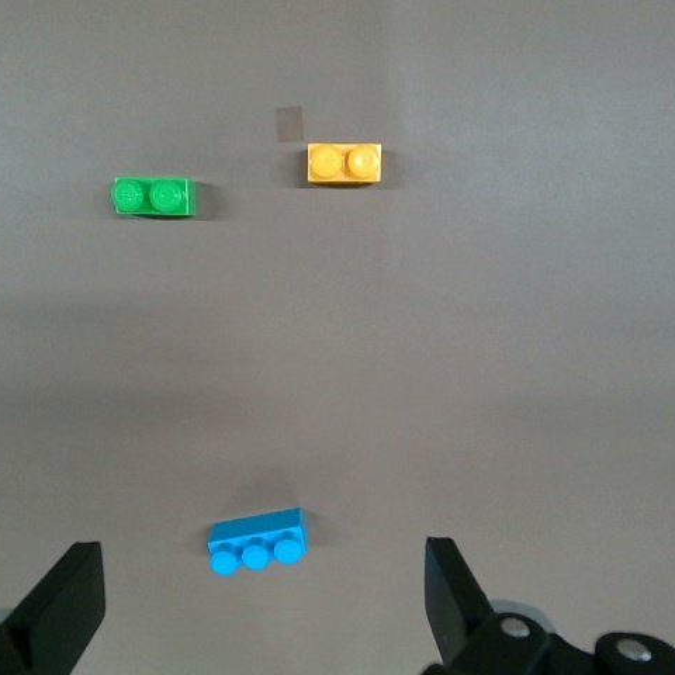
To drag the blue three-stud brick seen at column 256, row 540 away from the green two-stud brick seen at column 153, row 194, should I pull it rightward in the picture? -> yes
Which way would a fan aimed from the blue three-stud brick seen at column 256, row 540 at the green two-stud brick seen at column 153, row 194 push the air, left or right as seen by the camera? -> left
